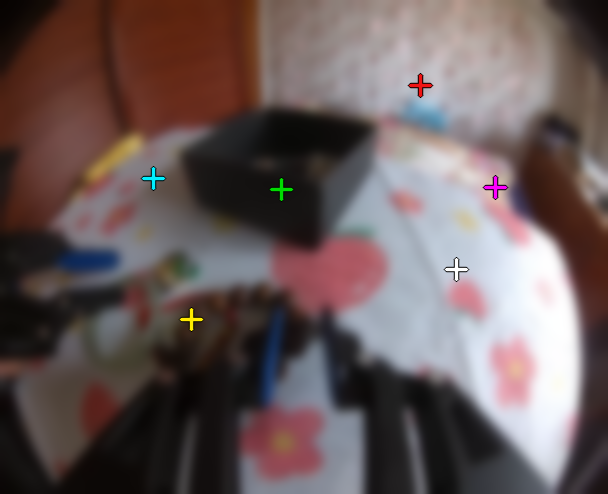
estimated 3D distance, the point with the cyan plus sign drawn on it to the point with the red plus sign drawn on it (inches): 78
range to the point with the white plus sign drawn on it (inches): 6
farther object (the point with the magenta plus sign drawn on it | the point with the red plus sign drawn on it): point with the red plus sign drawn on it
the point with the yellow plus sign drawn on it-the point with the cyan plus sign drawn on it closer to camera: point with the yellow plus sign drawn on it
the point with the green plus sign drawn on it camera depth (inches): 5
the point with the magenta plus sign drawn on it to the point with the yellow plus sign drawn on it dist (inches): 47
